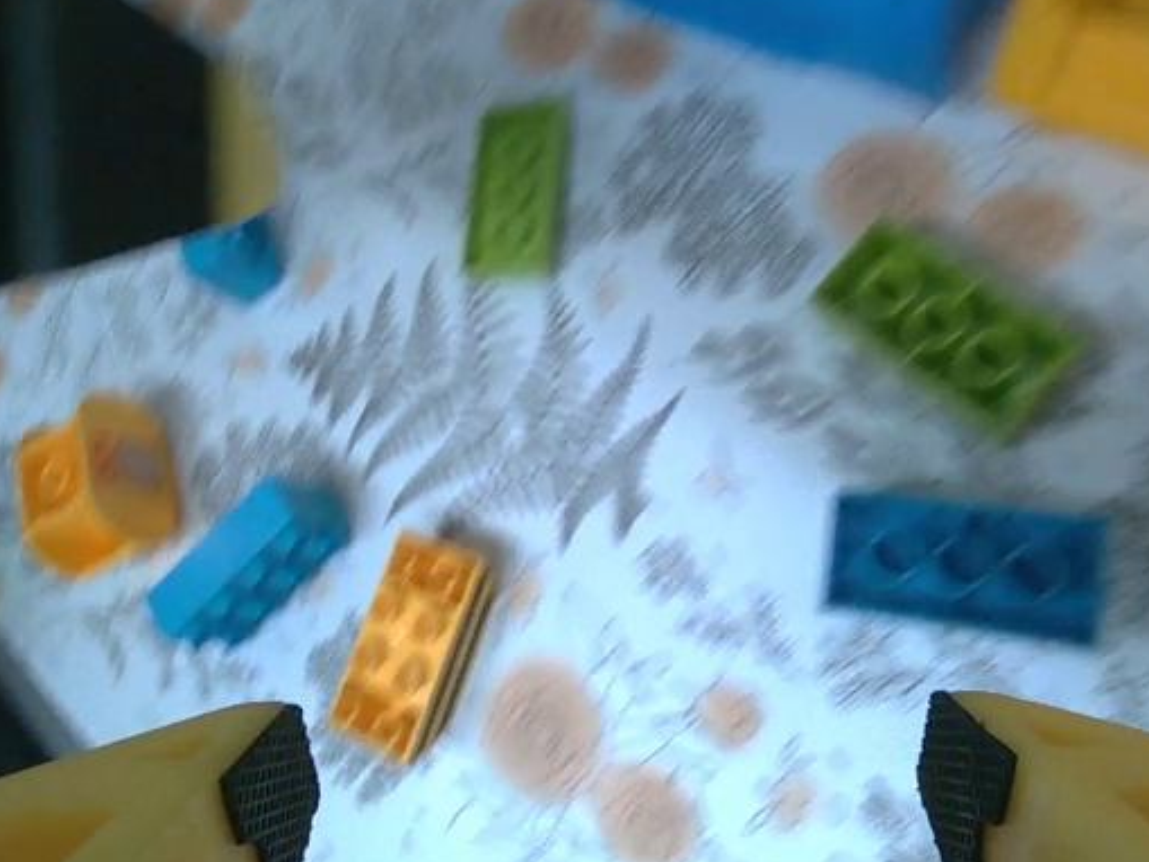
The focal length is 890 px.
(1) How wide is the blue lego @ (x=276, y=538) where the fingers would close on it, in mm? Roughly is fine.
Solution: 36 mm
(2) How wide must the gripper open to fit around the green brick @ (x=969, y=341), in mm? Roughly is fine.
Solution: 32 mm
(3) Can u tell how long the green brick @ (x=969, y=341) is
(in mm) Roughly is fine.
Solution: 63 mm
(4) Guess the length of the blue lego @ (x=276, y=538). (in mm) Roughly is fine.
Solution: 68 mm
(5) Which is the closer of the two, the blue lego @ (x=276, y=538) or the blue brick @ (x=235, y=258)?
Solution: the blue lego
